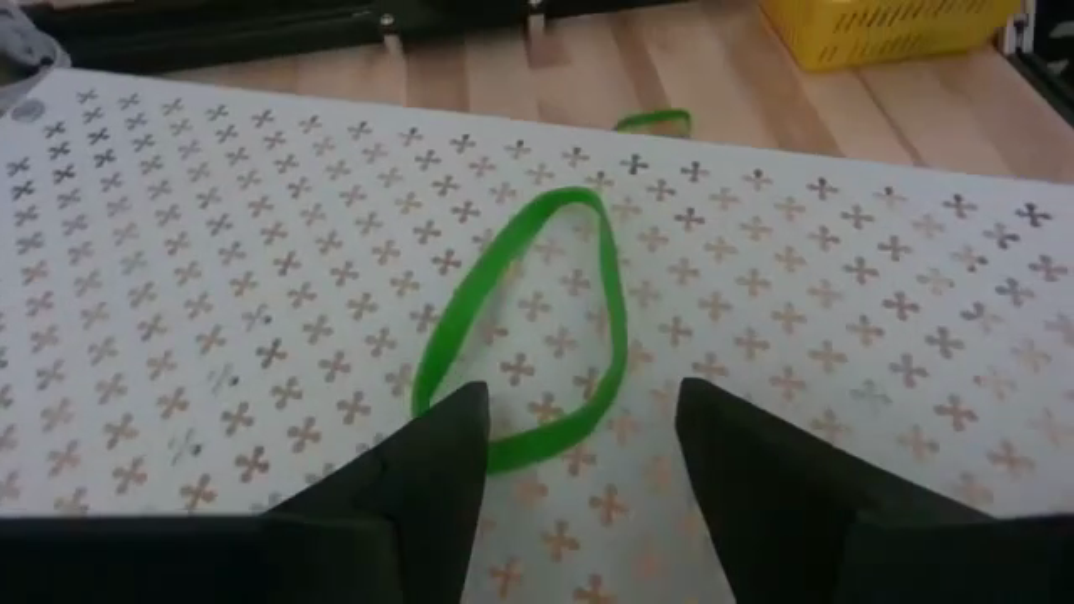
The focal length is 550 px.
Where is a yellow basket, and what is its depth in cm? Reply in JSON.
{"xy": [836, 32], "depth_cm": 34.0}
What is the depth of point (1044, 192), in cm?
12.6
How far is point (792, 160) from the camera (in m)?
0.135
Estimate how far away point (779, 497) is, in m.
0.071
